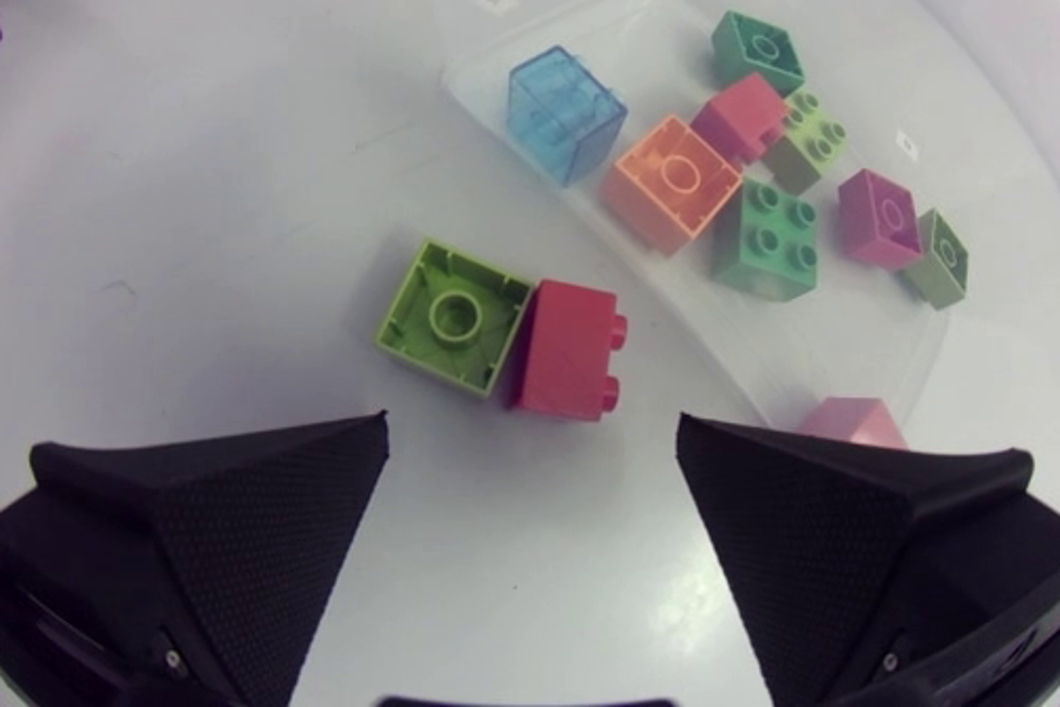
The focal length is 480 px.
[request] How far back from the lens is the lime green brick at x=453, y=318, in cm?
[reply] 12.4 cm, roughly.
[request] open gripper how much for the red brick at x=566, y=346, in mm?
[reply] Best guess: 20 mm.
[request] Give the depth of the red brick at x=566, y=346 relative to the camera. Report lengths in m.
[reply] 0.110 m.
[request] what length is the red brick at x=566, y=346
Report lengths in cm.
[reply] Probably 3.1 cm.
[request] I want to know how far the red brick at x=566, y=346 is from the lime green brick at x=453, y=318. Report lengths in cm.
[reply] Roughly 3.2 cm.
